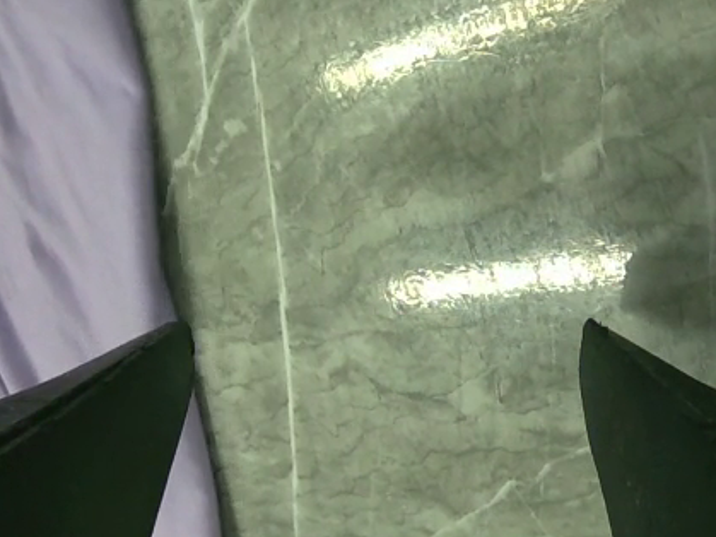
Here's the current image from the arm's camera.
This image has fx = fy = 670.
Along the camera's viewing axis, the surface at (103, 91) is 229 mm out.
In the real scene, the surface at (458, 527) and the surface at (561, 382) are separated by 72 mm, point to point.
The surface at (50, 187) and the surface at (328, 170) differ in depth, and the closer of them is the surface at (328, 170).
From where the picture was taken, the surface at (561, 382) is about 172 mm away.
